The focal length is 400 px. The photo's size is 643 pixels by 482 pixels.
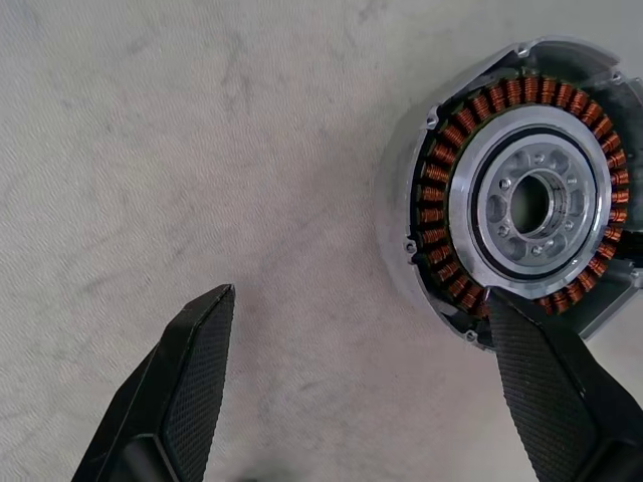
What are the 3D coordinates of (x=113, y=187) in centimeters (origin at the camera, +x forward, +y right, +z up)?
(10.5, -5.4, 1.4)

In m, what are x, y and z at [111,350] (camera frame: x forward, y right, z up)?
(0.109, -0.057, -0.031)

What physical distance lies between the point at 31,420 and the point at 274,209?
3.43 inches

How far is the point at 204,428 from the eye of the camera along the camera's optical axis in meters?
0.079

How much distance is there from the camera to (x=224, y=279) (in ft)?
0.379

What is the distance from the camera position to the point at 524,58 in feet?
0.357

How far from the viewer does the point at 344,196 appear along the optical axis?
4.84 inches

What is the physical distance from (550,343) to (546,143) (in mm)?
64

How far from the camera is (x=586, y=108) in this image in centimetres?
11.3

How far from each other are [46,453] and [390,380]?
4.07 inches

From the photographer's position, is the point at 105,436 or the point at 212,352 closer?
the point at 105,436

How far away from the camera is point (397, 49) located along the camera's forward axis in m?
0.123

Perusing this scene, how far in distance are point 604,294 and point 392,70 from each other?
9.8 cm

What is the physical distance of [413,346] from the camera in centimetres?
13.6

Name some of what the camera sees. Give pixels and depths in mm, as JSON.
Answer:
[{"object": "motor housing", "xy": [528, 206], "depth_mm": 120}]

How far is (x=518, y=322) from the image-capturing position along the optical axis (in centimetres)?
8.5

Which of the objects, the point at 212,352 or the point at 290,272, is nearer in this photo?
the point at 212,352
